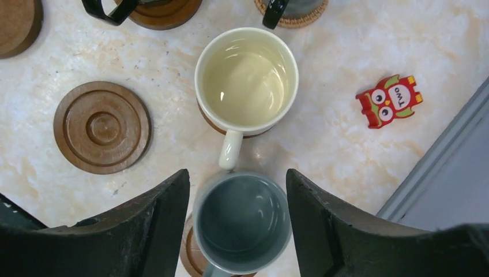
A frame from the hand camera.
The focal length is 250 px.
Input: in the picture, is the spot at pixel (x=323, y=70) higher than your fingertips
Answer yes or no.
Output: Yes.
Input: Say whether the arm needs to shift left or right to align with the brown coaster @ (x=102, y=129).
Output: left
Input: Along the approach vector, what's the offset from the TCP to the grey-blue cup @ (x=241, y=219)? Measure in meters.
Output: 0.04
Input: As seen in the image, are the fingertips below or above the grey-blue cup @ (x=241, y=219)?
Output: Above.
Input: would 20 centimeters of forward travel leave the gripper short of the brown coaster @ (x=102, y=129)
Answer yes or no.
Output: No.
